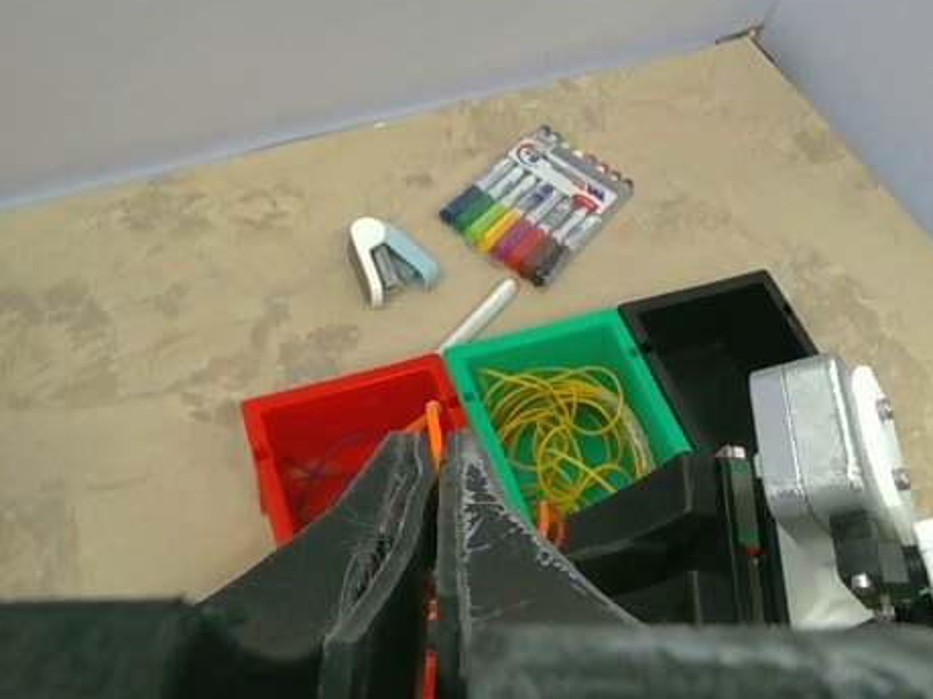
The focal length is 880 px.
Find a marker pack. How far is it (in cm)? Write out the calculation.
Pixel: (527, 214)
Opposite edges: (497, 165), (586, 245)
Span in pixels = sqrt((586 - 497)**2 + (245 - 165)**2) = 120 px
Real span ~ 9.9 cm
Depth = focal length * real span / span in pixels = 880 * 9.9 / 120 = 72.6 cm
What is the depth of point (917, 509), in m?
0.61
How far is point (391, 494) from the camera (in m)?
0.11
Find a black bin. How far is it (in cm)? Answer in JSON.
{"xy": [720, 330], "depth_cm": 63.4}
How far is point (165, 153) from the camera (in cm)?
66.3
